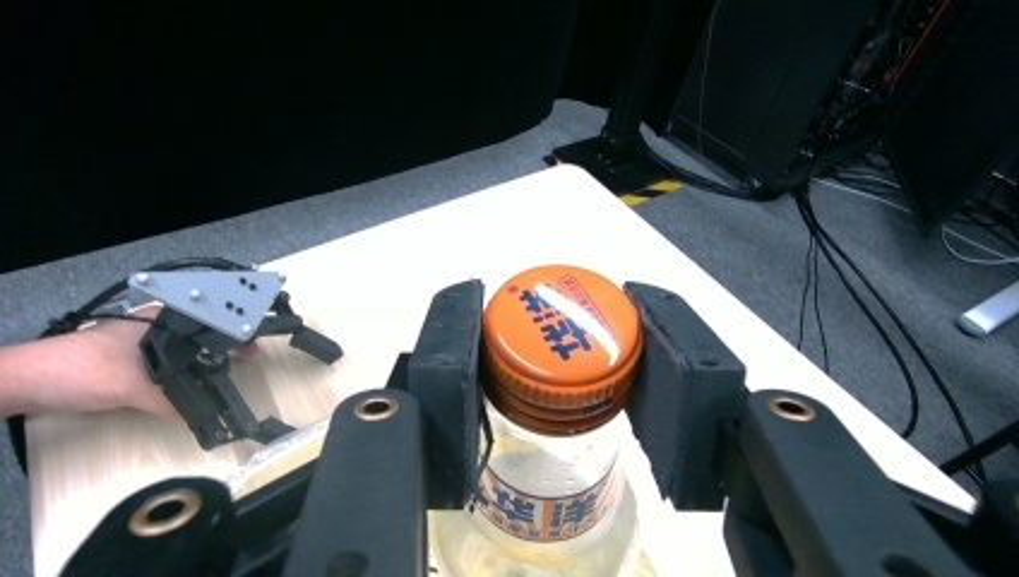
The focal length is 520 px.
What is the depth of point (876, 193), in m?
1.778
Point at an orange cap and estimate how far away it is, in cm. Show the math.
Position in the image: (561, 328)
Endpoints: (563, 265), (563, 433)
Size in pixels = 433 - 265 = 168 px
Physical size: about 3.0 cm
Distance = focal length * physical size / size in pixels = 520 * 3.0 / 168 = 9.3 cm
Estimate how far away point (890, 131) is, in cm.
180.7
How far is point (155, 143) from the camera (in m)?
0.956
